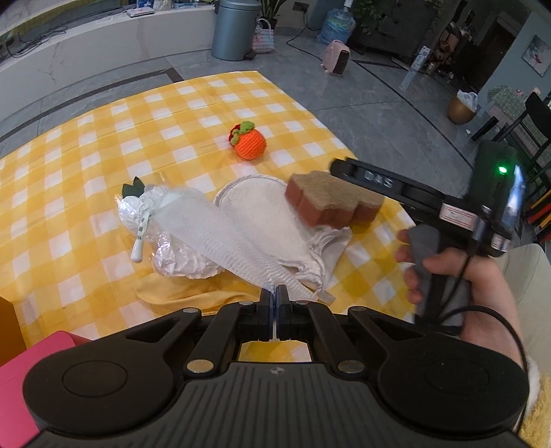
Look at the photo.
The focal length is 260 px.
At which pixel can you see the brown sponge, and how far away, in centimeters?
(331, 203), 26cm
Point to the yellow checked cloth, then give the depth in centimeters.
(103, 145), 28cm
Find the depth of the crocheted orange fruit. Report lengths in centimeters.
Roughly 31cm.
